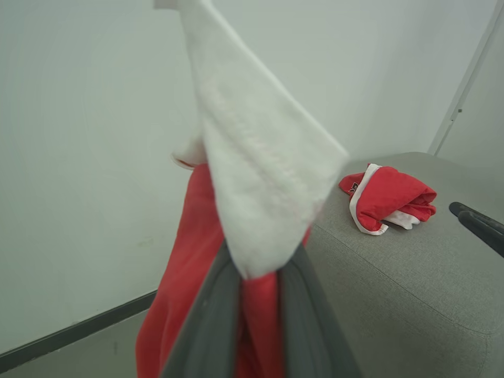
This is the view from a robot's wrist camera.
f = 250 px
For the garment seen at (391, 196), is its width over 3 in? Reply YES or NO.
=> YES
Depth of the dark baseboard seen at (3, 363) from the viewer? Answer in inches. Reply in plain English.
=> The camera is 17 in from the dark baseboard seen at (3, 363).
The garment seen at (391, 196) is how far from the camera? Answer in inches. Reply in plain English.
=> The depth is 19 in.
